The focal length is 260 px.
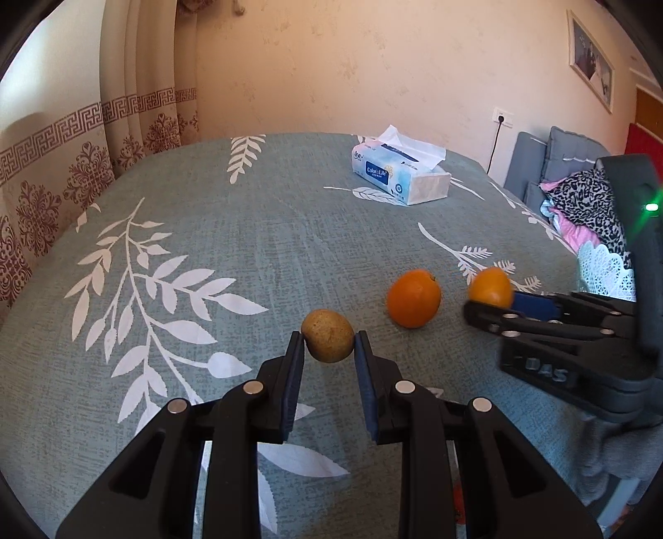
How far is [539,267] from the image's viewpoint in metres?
0.247

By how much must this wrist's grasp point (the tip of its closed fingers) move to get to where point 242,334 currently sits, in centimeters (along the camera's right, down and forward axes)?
(-5.8, 0.6, 3.1)

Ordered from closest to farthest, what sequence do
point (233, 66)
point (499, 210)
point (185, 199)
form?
1. point (185, 199)
2. point (499, 210)
3. point (233, 66)

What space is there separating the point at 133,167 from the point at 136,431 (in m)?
0.477

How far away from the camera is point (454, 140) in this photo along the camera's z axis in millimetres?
1063

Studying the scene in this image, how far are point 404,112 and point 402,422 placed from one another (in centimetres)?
121.5

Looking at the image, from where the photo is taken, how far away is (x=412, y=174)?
0.923 ft

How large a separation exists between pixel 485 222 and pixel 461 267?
13.4 centimetres

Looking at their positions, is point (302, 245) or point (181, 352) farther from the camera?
point (302, 245)

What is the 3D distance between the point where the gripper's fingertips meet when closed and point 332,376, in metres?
0.032

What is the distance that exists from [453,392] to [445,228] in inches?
7.81

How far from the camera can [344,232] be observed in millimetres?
252

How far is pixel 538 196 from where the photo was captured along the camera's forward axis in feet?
3.429

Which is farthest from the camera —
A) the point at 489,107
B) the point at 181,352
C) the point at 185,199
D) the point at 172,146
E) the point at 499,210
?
the point at 489,107

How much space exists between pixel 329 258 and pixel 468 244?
16.5 centimetres

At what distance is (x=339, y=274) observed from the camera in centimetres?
21.1

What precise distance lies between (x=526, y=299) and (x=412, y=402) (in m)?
0.149

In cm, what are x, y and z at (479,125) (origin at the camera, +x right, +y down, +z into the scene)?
(80.4, -79.0, 101.2)

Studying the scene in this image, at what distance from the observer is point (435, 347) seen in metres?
0.165

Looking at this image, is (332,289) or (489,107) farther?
(489,107)

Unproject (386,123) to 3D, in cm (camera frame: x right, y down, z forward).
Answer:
(26.0, -67.1, 97.6)

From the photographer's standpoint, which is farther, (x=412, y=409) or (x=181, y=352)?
(x=181, y=352)

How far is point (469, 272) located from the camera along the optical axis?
0.739ft

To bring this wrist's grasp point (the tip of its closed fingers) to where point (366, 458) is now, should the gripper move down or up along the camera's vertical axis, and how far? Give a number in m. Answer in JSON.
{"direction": "down", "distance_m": 0.064}

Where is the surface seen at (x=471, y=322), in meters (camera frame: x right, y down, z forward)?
(0.100, 0.034, 0.156)

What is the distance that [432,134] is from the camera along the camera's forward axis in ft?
3.385

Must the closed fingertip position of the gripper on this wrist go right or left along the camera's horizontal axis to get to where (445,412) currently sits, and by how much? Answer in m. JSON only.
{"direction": "right", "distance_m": 0.039}
